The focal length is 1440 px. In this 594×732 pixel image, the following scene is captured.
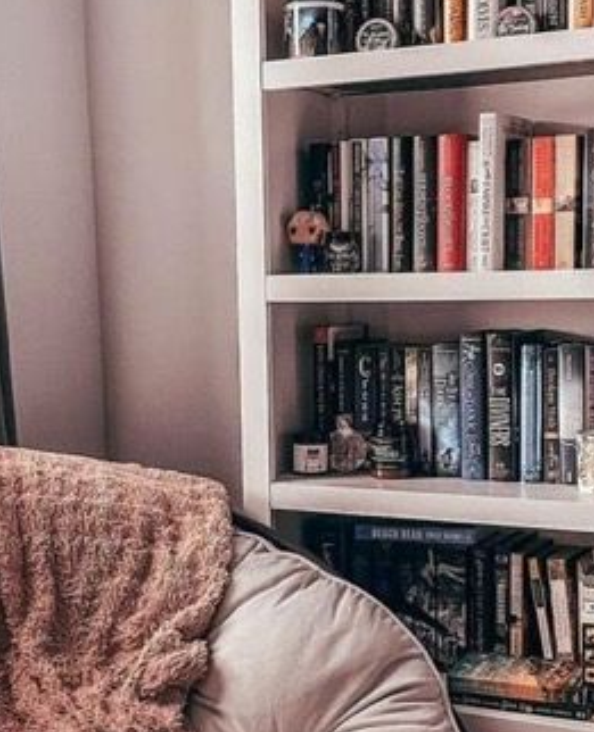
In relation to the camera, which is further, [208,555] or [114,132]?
[114,132]

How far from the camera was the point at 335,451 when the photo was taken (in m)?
2.39

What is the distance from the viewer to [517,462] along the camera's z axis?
2.28 metres

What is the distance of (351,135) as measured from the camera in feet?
8.33

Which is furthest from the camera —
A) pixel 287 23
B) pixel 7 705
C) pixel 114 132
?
pixel 114 132

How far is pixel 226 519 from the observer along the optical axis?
7.09ft

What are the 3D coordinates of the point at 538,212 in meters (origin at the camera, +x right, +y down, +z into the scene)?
(0.37, -0.23, 2.21)

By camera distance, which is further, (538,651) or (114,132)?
(114,132)

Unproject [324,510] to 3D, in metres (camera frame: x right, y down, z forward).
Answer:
(0.04, 0.23, 2.29)

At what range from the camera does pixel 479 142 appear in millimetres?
2229

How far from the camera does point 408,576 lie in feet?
7.78

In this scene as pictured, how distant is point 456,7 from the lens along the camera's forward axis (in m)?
2.22

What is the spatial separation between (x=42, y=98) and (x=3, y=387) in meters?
0.63

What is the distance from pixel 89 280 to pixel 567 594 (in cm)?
117

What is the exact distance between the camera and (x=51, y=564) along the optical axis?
6.78 feet

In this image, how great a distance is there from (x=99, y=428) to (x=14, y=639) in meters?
0.91

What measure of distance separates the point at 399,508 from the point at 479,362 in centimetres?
27

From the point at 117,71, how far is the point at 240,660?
1307 mm

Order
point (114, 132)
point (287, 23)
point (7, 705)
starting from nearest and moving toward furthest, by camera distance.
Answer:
point (7, 705)
point (287, 23)
point (114, 132)

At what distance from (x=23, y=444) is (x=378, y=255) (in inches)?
32.0

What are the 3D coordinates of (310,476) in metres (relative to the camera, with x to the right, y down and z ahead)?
(0.02, 0.18, 2.36)

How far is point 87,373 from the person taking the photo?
9.38ft

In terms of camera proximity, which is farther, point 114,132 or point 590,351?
point 114,132
